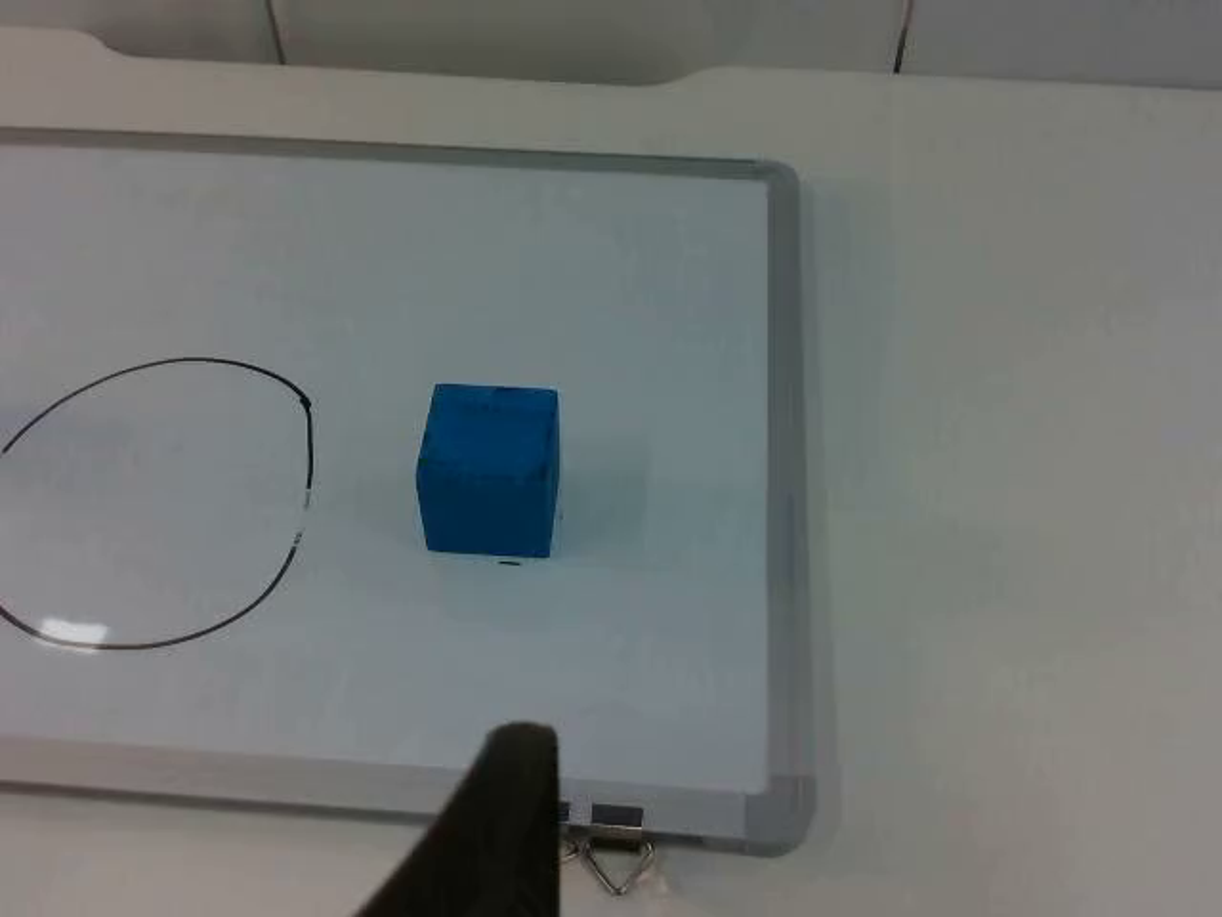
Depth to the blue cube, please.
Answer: 43.7 cm
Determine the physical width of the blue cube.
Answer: 5.4 cm
